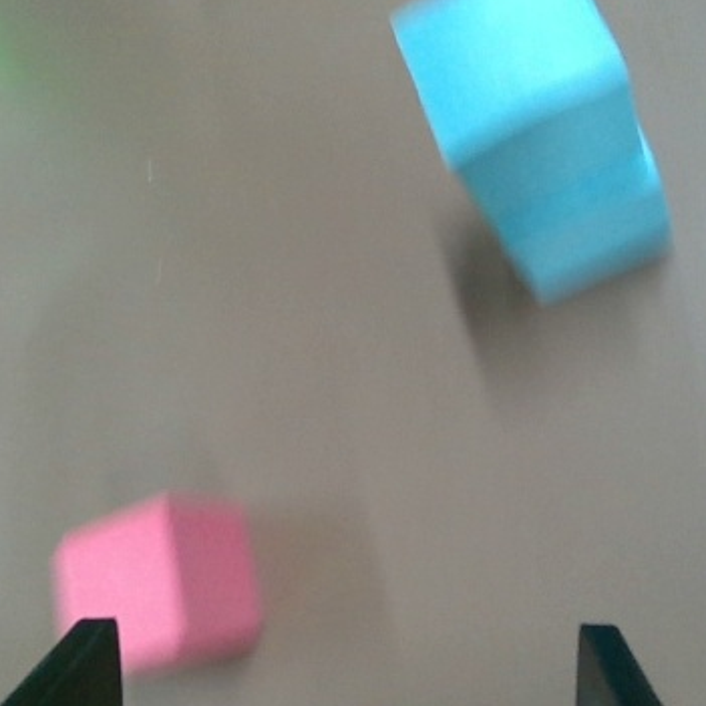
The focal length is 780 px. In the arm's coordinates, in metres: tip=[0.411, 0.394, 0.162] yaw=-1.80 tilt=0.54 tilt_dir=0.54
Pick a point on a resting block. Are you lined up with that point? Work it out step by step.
Resting block: pixel (515, 67)
Where the gripper would land: (542, 602)
Error right in the image ≈ 0.029 m (measured parallel to the ground, though from here the point appears left of the landing spot)
Error up in the image ≈ 0.165 m
Image right, in the arm's axes = (cos(yaw), sin(yaw)) = (cos(-1.80), sin(-1.80)) = (-0.227, -0.974)
Image up, in the arm's axes = (-sin(yaw), cos(yaw)) = (0.974, -0.227)
Move = error right × image right + error up × image up = 0.029 × (-0.227, -0.974) + 0.165 × (0.974, -0.227) = (0.154, -0.066) m
New position = tip + move = (0.411, 0.394) + (0.154, -0.066) = (0.565, 0.328) m
Length of the move = √(0.154² + (-0.066)²) = 0.168 m
Lined up (within 0.02 m)? 0.168 ≥ 0.02, so no
